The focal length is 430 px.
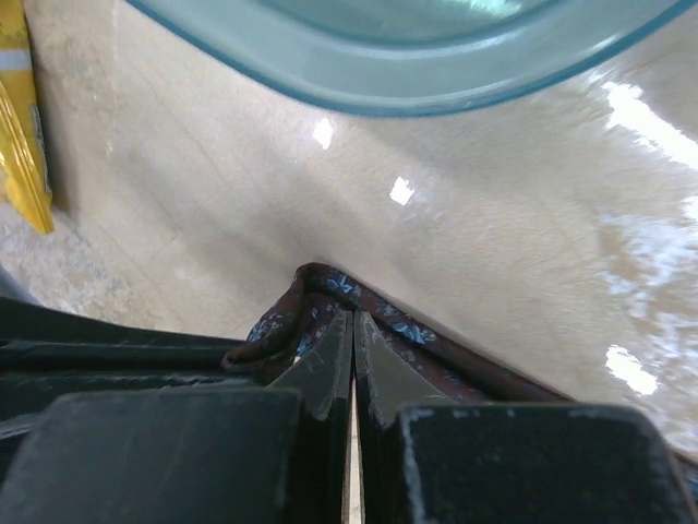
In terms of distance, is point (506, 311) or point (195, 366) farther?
point (506, 311)

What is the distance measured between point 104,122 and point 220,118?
81 millimetres

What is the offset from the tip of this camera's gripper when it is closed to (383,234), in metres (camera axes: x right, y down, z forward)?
(0.012, -0.033, 0.034)

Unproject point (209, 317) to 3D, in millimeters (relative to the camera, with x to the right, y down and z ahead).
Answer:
(-83, 27, 241)

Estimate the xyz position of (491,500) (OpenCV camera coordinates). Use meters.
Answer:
(0.009, 0.016, 0.029)

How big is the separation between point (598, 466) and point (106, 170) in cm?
27.3

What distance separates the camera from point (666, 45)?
0.419 feet

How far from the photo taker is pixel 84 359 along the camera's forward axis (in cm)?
11.2

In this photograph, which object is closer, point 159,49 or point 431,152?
point 431,152

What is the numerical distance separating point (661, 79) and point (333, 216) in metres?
0.126

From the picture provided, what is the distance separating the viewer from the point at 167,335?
127 millimetres

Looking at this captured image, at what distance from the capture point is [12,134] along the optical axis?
0.739 feet

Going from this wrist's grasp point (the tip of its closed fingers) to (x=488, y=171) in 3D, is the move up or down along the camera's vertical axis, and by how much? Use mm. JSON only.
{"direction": "up", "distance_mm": 54}

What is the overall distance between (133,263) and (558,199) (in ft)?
0.756

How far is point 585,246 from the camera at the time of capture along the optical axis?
153 millimetres

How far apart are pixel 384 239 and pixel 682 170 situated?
106 millimetres

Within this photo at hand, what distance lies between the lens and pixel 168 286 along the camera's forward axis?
9.75 inches

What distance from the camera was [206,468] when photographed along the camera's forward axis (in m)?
0.031

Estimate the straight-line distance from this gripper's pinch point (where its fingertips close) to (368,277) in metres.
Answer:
0.046

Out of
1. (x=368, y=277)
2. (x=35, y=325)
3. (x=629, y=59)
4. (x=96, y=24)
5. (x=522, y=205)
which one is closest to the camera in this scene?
(x=35, y=325)

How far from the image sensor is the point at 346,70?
0.092m

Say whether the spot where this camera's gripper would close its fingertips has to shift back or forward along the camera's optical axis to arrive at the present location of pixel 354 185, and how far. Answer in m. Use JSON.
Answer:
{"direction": "forward", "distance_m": 0.033}

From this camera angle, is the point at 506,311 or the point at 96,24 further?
the point at 96,24

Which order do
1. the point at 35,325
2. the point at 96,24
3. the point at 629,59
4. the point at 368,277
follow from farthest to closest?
1. the point at 96,24
2. the point at 368,277
3. the point at 629,59
4. the point at 35,325

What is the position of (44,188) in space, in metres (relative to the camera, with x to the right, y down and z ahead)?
(-0.182, -0.047, 0.246)

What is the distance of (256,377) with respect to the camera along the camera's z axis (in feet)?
0.432

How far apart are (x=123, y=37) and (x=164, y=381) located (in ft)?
0.600
